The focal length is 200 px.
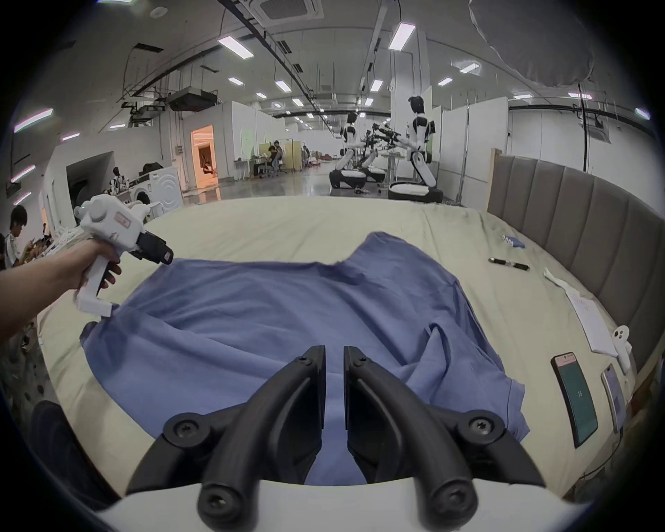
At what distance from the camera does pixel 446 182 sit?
3.16 m

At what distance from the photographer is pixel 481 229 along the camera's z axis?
1.956 feet

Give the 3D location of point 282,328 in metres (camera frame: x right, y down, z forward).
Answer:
(-0.064, 0.080, 0.239)

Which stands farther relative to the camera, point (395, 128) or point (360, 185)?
point (395, 128)

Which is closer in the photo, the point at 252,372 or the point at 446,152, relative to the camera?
the point at 252,372

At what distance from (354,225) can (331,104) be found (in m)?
8.66

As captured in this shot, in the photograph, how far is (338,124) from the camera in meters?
6.44

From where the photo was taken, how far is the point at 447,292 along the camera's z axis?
272 millimetres

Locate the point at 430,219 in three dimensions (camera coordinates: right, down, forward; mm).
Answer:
(368, -178, 668)

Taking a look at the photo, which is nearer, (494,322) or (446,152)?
(494,322)

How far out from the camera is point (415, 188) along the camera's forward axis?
2207 millimetres

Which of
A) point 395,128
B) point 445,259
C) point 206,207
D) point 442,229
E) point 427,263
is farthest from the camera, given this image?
point 395,128

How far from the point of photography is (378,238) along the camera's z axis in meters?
0.40

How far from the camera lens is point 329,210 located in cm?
72.4

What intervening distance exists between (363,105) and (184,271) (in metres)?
8.90

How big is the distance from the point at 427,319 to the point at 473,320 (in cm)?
7.2

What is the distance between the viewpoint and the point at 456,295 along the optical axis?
26.4 centimetres

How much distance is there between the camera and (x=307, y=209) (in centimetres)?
74.3

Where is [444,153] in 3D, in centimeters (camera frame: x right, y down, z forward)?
(220.9, -221.8, 305.8)

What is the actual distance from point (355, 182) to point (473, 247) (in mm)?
3463

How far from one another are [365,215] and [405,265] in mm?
379

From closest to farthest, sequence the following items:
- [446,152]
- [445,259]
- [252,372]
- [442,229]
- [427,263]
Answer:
[252,372]
[427,263]
[445,259]
[442,229]
[446,152]

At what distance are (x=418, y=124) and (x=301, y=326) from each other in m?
2.51
